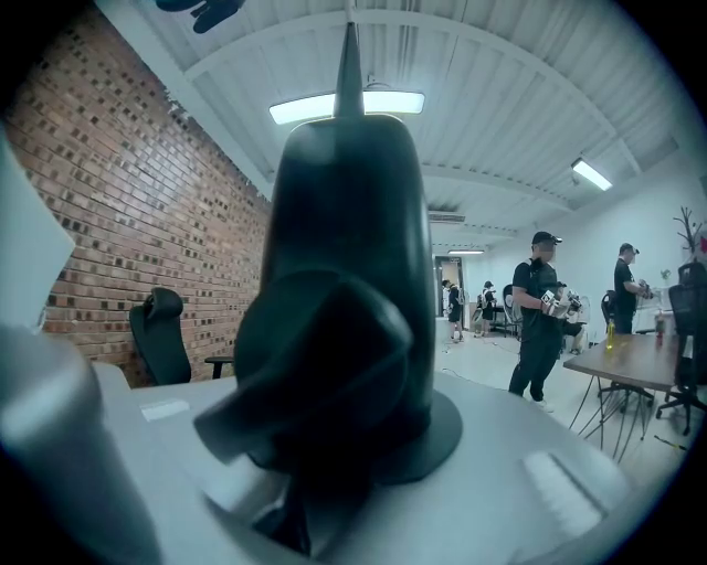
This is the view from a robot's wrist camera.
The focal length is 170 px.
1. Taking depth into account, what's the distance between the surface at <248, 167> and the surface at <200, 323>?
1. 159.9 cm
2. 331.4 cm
1
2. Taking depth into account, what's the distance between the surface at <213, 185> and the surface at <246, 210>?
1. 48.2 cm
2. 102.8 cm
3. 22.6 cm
1
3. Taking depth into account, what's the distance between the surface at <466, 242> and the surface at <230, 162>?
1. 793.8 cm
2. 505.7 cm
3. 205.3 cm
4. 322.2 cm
2
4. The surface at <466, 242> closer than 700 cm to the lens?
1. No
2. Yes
2
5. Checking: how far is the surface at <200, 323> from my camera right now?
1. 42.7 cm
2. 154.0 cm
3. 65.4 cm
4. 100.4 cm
4
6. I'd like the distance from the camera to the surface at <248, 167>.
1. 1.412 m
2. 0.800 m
1
